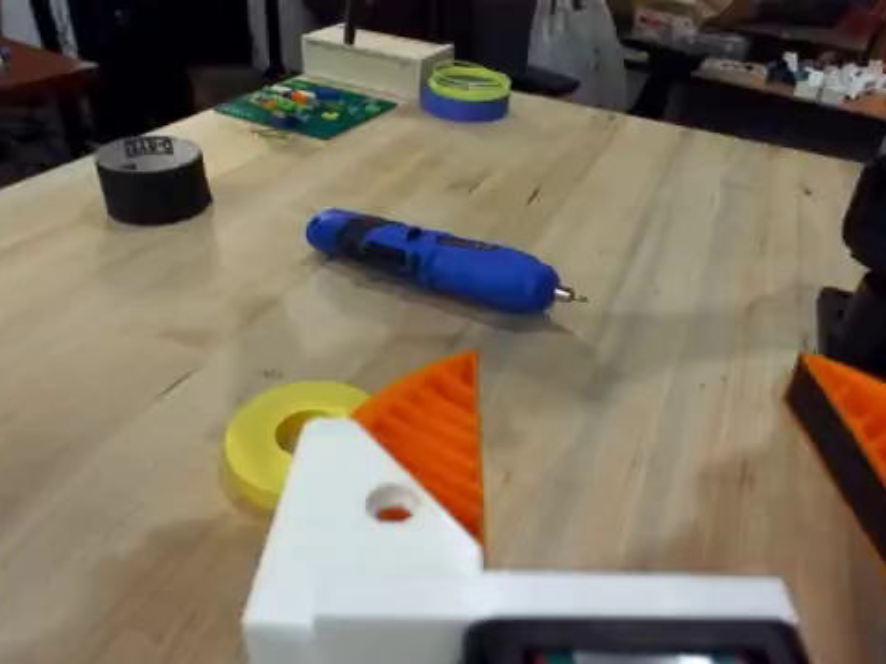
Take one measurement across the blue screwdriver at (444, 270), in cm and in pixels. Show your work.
Physical size ≈ 4.3 cm
Edges: (439, 292), (453, 237)
Size in the image = √((453 − 439)² + (292 − 237)²) = 57 px
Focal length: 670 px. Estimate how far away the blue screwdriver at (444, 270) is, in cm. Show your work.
Depth = focal length × physical size / size in the image = 670 × 4.3 / 57 = 50.5 cm
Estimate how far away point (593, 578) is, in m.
0.105
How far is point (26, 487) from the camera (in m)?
0.341
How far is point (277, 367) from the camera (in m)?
0.435
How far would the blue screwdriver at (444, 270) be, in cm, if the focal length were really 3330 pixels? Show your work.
Depth = focal length × physical size / size in the image = 3330 × 4.3 / 57 = 251.2 cm
